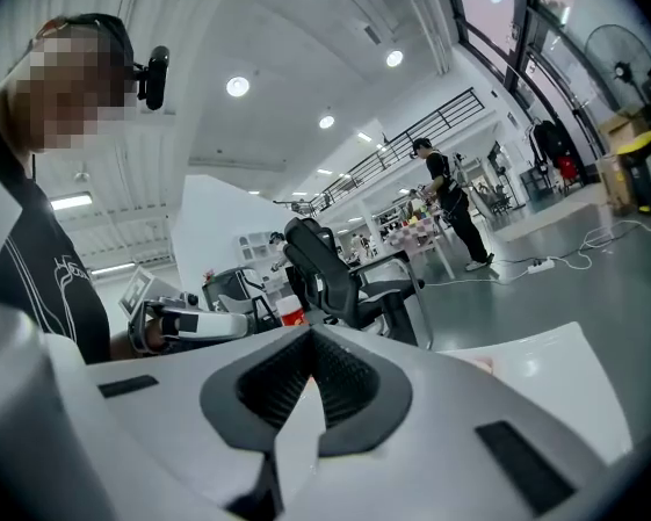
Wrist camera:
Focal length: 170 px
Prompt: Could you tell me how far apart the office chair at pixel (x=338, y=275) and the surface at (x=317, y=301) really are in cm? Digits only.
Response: 71

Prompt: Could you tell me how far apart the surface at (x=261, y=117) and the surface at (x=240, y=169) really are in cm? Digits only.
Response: 226

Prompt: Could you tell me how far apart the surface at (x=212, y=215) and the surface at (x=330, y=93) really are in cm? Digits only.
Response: 480

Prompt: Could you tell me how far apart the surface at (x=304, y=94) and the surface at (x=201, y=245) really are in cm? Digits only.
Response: 489

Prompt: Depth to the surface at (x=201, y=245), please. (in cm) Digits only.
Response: 269

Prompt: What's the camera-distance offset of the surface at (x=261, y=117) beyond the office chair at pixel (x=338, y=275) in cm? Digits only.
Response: 316

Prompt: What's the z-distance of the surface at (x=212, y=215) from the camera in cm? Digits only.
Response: 309

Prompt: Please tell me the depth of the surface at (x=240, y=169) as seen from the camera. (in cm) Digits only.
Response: 566

